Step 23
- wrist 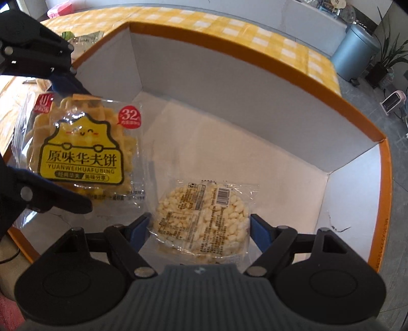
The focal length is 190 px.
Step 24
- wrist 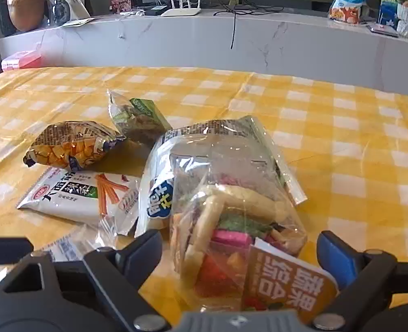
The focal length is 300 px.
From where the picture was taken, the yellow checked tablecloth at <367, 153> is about 11 inches away.
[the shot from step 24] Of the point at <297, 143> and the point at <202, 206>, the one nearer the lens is the point at <202, 206>.
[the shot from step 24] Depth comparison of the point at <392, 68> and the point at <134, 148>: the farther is the point at <392, 68>.
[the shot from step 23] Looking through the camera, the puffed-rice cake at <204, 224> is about 5 inches away.
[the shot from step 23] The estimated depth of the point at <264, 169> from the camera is 8 inches.
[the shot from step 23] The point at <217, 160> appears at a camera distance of 9 inches.
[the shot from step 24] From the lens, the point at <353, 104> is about 14 inches away.
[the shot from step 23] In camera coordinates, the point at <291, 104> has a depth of 6 inches.
